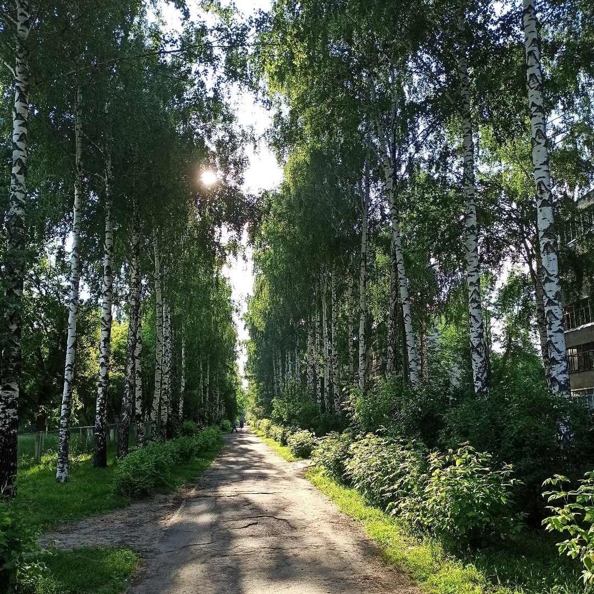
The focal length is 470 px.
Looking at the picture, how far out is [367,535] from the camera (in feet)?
23.7

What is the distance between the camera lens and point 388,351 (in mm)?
18188

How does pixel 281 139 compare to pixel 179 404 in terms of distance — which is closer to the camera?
pixel 281 139

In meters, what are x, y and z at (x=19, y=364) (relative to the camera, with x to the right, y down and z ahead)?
(-4.68, 1.14, 7.89)

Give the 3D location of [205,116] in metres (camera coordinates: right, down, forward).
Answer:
(-3.22, -6.37, 16.53)

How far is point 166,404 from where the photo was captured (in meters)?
21.6

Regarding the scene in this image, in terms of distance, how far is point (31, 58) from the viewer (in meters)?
9.24

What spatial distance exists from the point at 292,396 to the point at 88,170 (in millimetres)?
21867

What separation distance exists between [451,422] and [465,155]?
6499 millimetres

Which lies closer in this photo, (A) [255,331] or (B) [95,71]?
(B) [95,71]

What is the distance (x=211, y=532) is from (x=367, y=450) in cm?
377

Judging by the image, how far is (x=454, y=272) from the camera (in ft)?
60.4

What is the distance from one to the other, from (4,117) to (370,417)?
44.6 ft

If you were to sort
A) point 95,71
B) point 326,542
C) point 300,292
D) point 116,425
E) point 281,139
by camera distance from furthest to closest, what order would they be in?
1. point 300,292
2. point 116,425
3. point 281,139
4. point 95,71
5. point 326,542

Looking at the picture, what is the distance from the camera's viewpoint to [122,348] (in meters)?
33.2

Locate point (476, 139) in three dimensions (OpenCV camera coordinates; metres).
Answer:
(6.37, -5.59, 16.58)

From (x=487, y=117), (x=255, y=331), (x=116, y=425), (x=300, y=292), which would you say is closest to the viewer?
(x=487, y=117)

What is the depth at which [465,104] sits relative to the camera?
11.2 meters

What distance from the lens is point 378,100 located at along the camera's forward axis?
49.9 ft

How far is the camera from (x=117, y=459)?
14.5 m

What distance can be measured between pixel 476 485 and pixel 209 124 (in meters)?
15.8

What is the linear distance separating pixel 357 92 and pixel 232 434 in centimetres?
4600

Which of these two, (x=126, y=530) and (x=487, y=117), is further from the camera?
(x=487, y=117)
